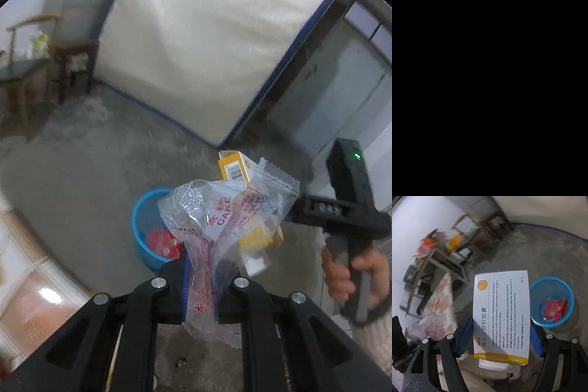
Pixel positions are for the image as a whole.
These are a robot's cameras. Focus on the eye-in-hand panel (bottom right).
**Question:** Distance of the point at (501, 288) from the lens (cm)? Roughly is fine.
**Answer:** 10

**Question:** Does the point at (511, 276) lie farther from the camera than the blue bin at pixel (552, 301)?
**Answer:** No

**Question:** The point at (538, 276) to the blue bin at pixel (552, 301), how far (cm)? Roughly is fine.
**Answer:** 27

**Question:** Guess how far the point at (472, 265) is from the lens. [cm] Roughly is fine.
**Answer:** 143

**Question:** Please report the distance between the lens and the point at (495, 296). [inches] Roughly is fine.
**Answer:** 4

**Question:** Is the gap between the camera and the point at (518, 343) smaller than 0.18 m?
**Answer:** Yes

